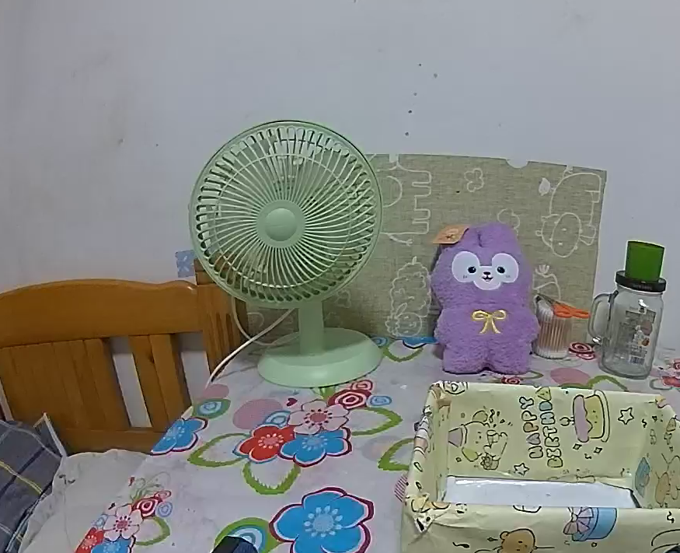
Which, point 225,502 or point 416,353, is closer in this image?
point 225,502

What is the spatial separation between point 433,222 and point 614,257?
0.29m

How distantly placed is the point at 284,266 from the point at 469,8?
0.48 meters

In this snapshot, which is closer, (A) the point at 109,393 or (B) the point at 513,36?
(B) the point at 513,36

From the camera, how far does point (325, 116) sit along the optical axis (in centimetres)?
71.0

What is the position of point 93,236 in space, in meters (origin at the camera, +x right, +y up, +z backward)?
(-0.464, 0.101, -0.816)

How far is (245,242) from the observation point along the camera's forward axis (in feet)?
1.72

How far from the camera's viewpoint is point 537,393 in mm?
340

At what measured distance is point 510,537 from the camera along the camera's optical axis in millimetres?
207

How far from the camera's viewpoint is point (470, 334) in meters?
0.59

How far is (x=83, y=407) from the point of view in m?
0.87

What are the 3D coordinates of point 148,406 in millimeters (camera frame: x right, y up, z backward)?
(-378, -220, -846)

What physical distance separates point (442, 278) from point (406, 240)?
107mm

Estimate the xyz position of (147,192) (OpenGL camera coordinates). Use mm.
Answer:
(-337, 160, -781)

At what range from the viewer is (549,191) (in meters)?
0.67

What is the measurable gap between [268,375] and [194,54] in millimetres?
539

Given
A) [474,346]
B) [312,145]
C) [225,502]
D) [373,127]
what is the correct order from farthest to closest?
[373,127] → [474,346] → [312,145] → [225,502]

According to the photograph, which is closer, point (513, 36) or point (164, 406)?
point (513, 36)

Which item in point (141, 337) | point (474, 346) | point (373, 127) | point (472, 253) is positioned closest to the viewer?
point (474, 346)

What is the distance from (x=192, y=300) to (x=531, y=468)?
59.5cm

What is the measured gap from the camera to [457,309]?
0.62m

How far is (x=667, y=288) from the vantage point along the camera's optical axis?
2.151 ft

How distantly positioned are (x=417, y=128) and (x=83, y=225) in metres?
0.61
